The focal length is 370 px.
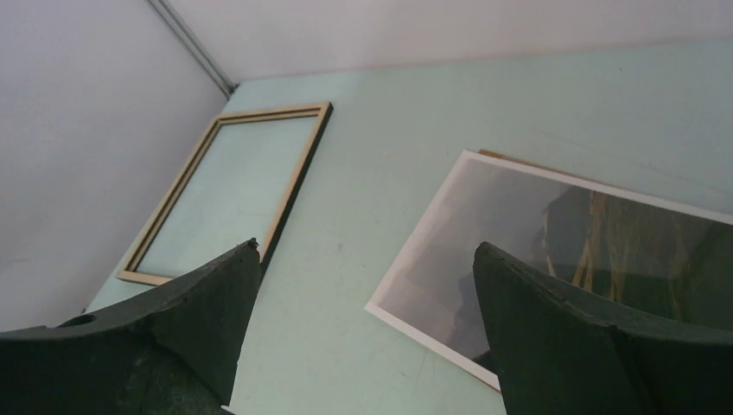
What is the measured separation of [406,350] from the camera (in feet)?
1.531

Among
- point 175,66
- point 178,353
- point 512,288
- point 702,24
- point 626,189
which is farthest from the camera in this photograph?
point 175,66

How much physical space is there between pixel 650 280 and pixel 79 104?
100.8 centimetres

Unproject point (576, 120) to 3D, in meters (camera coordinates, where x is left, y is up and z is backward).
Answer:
(-0.315, 0.133, -0.563)

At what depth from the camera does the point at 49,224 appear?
0.725m

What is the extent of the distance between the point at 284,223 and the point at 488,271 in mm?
563

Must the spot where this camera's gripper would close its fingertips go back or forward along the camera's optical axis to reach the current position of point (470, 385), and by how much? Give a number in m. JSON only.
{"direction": "forward", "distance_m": 0.270}

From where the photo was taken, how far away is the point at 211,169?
834 millimetres

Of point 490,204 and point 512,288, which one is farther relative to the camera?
point 490,204

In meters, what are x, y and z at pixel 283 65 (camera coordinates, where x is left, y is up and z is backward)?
(0.212, 0.349, -0.911)

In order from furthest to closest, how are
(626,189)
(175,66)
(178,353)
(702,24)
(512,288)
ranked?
1. (175,66)
2. (702,24)
3. (626,189)
4. (512,288)
5. (178,353)

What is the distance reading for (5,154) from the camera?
2.163 feet

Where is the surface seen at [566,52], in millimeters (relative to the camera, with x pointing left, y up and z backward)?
(-346, 273, -649)

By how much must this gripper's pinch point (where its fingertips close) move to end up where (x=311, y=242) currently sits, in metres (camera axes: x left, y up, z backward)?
(0.094, -0.040, -0.466)

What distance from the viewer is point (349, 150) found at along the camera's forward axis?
707 mm

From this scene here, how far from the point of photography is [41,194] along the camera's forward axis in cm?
70.9

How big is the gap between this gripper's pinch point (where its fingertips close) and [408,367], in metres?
0.357

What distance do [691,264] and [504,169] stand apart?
24.8cm

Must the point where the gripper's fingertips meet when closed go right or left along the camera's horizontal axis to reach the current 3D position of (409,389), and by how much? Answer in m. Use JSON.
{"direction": "right", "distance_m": 0.048}

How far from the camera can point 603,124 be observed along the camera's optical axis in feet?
1.784

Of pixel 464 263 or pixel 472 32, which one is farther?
pixel 472 32

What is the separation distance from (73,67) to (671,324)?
3.207ft

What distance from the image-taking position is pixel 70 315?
2.529 feet

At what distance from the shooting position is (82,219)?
2.537 ft

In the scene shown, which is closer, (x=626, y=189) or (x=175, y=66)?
(x=626, y=189)

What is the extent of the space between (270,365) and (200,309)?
1.571 ft

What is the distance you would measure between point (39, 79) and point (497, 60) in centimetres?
86.1
